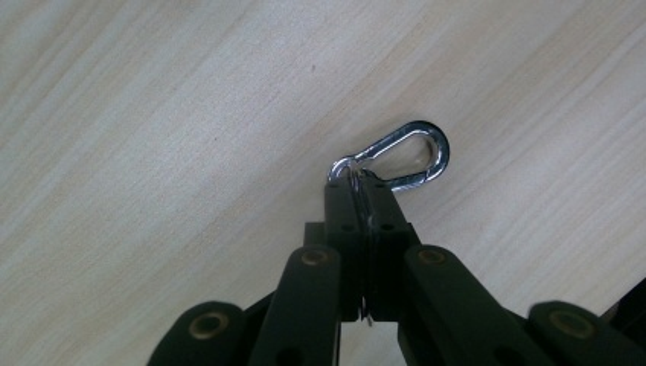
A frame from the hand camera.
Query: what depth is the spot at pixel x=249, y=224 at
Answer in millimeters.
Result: 130
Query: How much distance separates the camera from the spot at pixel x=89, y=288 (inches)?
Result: 5.1
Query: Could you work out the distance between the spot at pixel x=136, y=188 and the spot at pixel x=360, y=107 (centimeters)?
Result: 9.0
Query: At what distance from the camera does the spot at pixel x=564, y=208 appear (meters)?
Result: 0.136
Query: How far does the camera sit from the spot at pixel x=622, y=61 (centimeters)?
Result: 12.8
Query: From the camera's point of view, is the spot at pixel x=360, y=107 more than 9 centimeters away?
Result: Yes
